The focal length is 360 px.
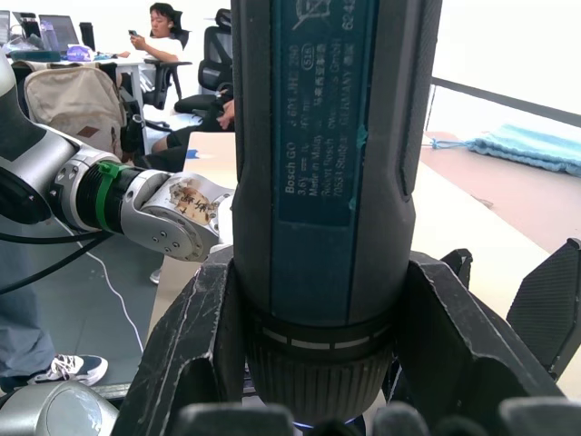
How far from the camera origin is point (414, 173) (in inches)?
2.54

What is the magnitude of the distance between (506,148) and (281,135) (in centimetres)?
69.5

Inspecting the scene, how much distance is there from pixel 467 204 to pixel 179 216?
0.38m

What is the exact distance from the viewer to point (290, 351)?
0.07 meters

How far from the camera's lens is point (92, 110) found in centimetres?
113.2

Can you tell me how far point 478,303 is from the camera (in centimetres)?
6.4

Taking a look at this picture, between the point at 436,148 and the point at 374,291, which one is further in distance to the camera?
the point at 436,148

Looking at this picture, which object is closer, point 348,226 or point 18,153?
point 348,226

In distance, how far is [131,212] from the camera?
0.800 feet

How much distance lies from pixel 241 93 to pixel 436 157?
24.98 inches

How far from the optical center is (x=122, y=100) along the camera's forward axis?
134.6 centimetres

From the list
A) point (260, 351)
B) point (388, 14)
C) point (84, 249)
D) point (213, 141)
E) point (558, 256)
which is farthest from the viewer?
point (213, 141)

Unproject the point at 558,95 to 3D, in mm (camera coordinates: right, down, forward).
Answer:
(676, -297, 892)

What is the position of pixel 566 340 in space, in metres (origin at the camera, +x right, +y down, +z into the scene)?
(0.097, 0.044, 0.124)

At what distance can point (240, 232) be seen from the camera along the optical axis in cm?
7.1

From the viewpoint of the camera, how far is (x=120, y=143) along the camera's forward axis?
4.092ft

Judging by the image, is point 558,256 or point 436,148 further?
point 436,148

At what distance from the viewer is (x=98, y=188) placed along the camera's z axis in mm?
254

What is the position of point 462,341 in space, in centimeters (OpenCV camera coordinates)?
(2.8, 2.1, 5.8)

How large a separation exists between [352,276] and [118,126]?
4.372 ft

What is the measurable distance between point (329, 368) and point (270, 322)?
0.051ft

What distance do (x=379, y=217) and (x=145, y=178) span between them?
22.8 centimetres

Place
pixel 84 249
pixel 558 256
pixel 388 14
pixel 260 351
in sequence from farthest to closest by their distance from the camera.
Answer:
pixel 84 249 → pixel 558 256 → pixel 260 351 → pixel 388 14
